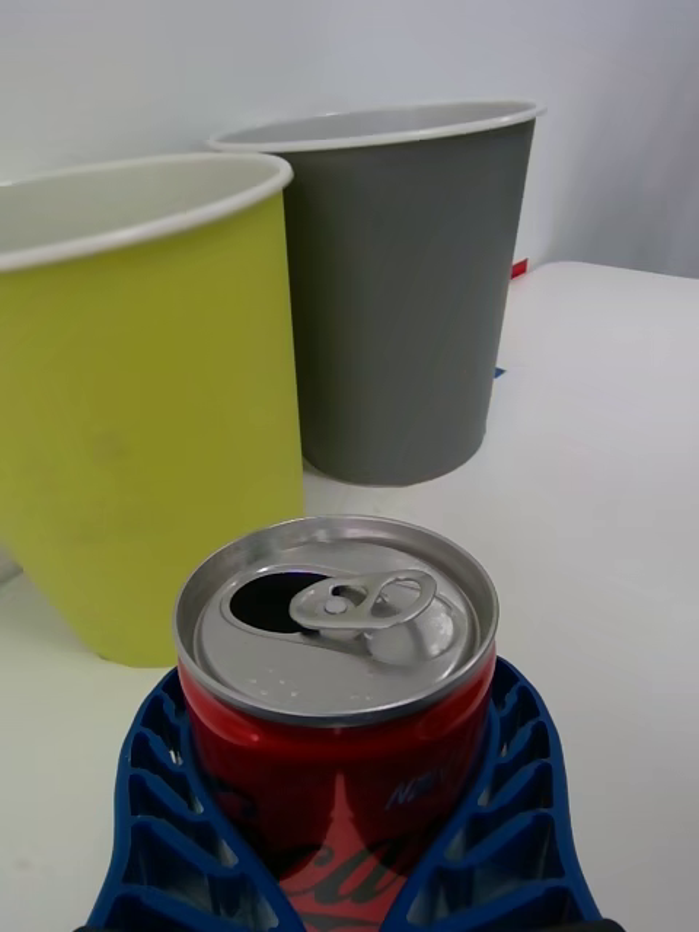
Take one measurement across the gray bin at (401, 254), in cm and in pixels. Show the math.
True span ≈ 28.3 cm
Edge pixels: (373, 112), (410, 483)
Span in the image = √((410 − 373)² + (483 − 112)²) = 373 px
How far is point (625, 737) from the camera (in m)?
0.258
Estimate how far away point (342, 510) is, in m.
0.409
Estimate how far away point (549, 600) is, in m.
0.325
